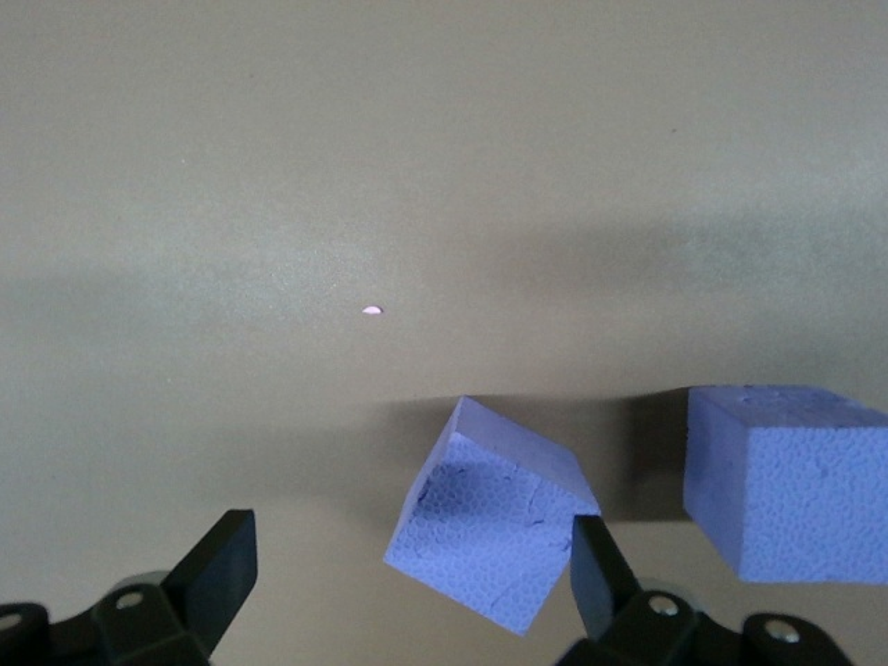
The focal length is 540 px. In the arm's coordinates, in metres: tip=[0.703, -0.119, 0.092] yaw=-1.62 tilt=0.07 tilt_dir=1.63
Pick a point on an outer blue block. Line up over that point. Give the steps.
Outer blue block: pixel (497, 493)
Where the gripper would land: (427, 497)
Error right in the image ≈ 0.026 m
Error up in the image ≈ 0.002 m
Image right, in the arm's axes = (cos(yaw), sin(yaw)) = (cos(-1.62), sin(-1.62)) = (-0.049, -0.999)
Image up, in the arm's axes = (-sin(yaw), cos(yaw)) = (0.999, -0.049)
Move = error right × image right + error up × image up = 0.026 × (-0.049, -0.999) + 0.002 × (0.999, -0.049) = (0.001, -0.026) m
Target = tip + move = (0.703, -0.119) + (0.001, -0.026) = (0.704, -0.145) m
Length of the move = √(0.001² + (-0.026)²) = 0.026 m
Lined up before the move (within 0.02 m)? 0.026 ≥ 0.02, so no
